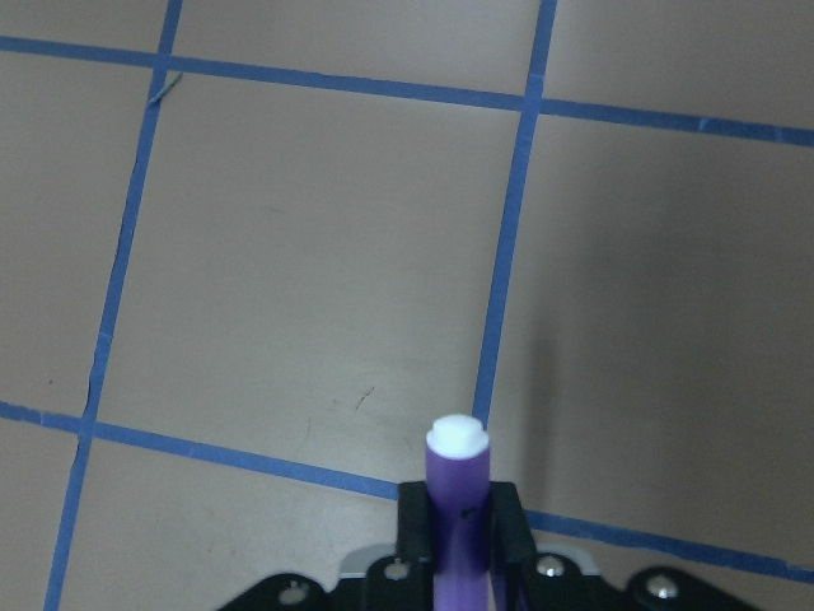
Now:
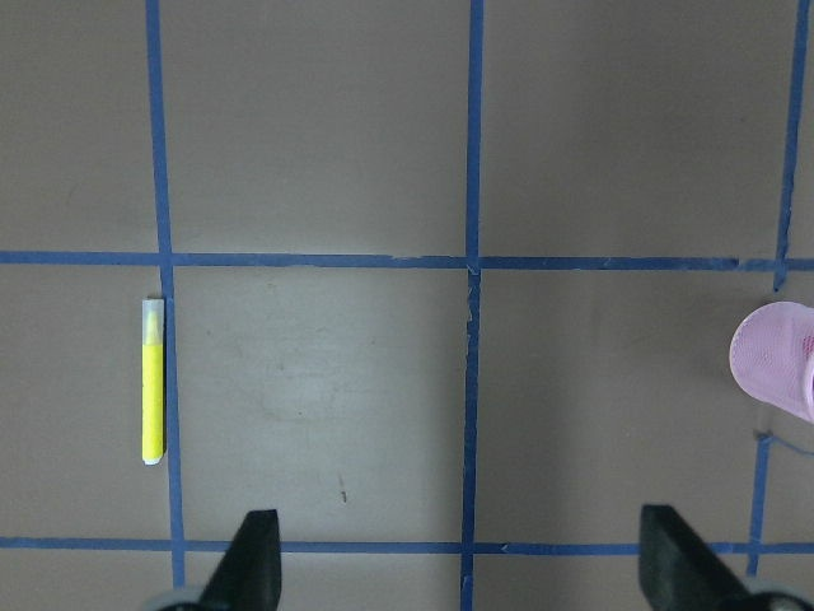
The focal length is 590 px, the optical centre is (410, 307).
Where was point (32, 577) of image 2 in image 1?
out of view
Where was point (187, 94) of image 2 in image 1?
[536, 300]
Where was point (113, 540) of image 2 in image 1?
out of view
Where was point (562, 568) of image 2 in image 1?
out of view
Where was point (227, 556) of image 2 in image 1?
on the gripper
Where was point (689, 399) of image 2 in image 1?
out of view
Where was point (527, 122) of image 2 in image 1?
out of view
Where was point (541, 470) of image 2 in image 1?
out of view
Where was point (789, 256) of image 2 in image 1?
out of view
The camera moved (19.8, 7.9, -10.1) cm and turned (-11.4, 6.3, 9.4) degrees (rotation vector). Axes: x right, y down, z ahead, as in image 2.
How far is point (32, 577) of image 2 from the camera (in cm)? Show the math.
Match in image 1: out of view, so can't triangulate
Depth by eye ~ 49.7 cm
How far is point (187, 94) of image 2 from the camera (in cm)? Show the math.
Match in image 1: (536, 300)
Lens distortion: small
Without the rotation = (536, 300) rotated by (11.4, -6.3, -9.4) degrees = (459, 167)
Disparity in x = 459 - 187 = 272 px
Pixels from centre = 459 - 410 = 49 px
Depth = (focal length * move right - pixels from centre * move ahead) / disparity = (590 * 19.8 - 49 * (-10.1)) / 272 = (11682 - (-494.9)) / 272 = 12176.9 / 272 = 44.8 cm
